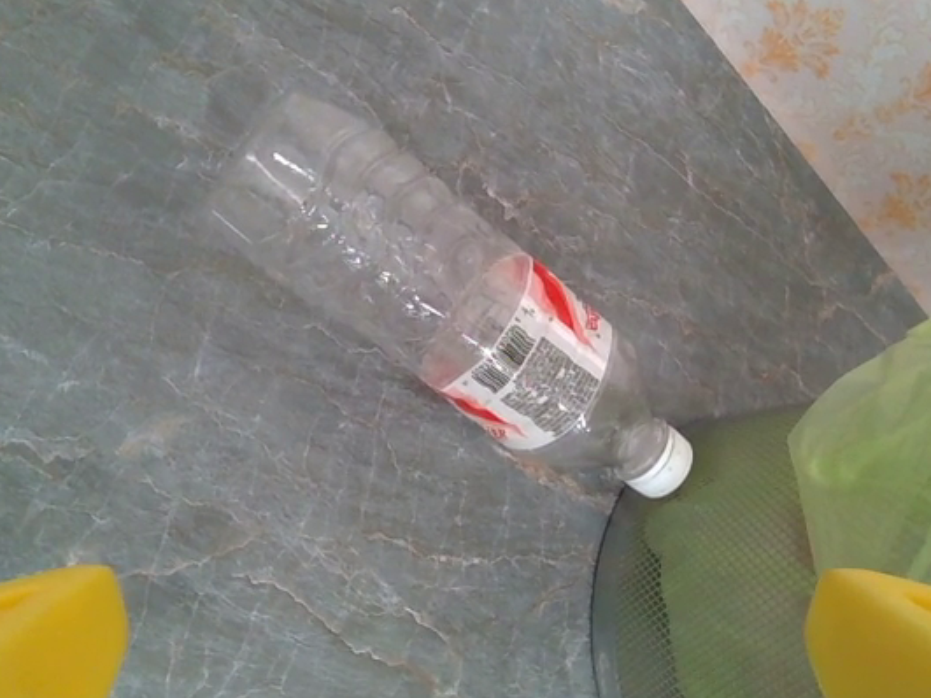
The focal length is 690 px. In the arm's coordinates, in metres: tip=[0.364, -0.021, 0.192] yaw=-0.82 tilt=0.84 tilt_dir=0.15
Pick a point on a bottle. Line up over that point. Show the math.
Bottle: at (334, 211)
Going straight down, the gripper lands at: (203, 535)
Offset right in the picture ≈ 0.023 m
Offset up in the picture ≈ 0.107 m
Picture right, in the arm's axes = (cos(yaw), sin(yaw)) = (cos(-0.82), sin(-0.82)) = (0.682, -0.731)
Picture up, in the arm's axes = (-sin(yaw), cos(yaw)) = (0.731, 0.682)
Move = offset right × picture right + offset up × picture up = 0.023 × (0.682, -0.731) + 0.107 × (0.731, 0.682) = (0.094, 0.056) m
New position = tip + move = (0.364, -0.021) + (0.094, 0.056) = (0.458, 0.035) m
Length of the move = √(0.094² + 0.056²) = 0.109 m
Lined up before moving (within 0.02 m)? 0.109 ≥ 0.02, so no
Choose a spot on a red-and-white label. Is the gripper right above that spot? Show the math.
Red-and-white label: at (537, 383)
Going straight down, the gripper lands at: (203, 535)
Offset right in the picture ≈ 0.104 m
Offset up in the picture ≈ 0.054 m
Picture right, in the arm's axes = (cos(yaw), sin(yaw)) = (cos(-0.82), sin(-0.82)) = (0.682, -0.731)
Picture up, in the arm's axes = (-sin(yaw), cos(yaw)) = (0.731, 0.682)
Move = offset right × picture right + offset up × picture up = 0.104 × (0.682, -0.731) + 0.054 × (0.731, 0.682) = (0.110, -0.039) m
New position = tip + move = (0.364, -0.021) + (0.110, -0.039) = (0.474, -0.060) m
Length of the move = √(0.110² + (-0.039)²) = 0.117 m
Lined up (within 0.02 m)? 0.117 ≥ 0.02, so no
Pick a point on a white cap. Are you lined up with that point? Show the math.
White cap: at (668, 470)
Going straight down, the gripper lands at: (203, 535)
Offset right in the picture ≈ 0.182 m
Offset up in the picture ≈ 0.023 m
Picture right, in the arm's axes = (cos(yaw), sin(yaw)) = (cos(-0.82), sin(-0.82)) = (0.682, -0.731)
Picture up, in the arm's axes = (-sin(yaw), cos(yaw)) = (0.731, 0.682)
Move = offset right × picture right + offset up × picture up = 0.182 × (0.682, -0.731) + 0.023 × (0.731, 0.682) = (0.141, -0.117) m
New position = tip + move = (0.364, -0.021) + (0.141, -0.117) = (0.505, -0.138) m
Length of the move = √(0.141² + (-0.117)²) = 0.183 m
Lined up (within 0.02 m)? 0.183 ≥ 0.02, so no
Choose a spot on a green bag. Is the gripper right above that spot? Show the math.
Green bag: at (910, 449)
Going straight down, the gripper lands at: (203, 535)
Offset right in the picture ≈ 0.182 m
Offset up in the picture ≈ 0.026 m
Picture right, in the arm's axes = (cos(yaw), sin(yaw)) = (cos(-0.82), sin(-0.82)) = (0.682, -0.731)
Picture up, in the arm's axes = (-sin(yaw), cos(yaw)) = (0.731, 0.682)
Move = offset right × picture right + offset up × picture up = 0.182 × (0.682, -0.731) + 0.026 × (0.731, 0.682) = (0.143, -0.115) m
New position = tip + move = (0.364, -0.021) + (0.143, -0.115) = (0.507, -0.136) m
Length of the move = √(0.143² + (-0.115)²) = 0.184 m
Lined up (within 0.02 m)? 0.184 ≥ 0.02, so no
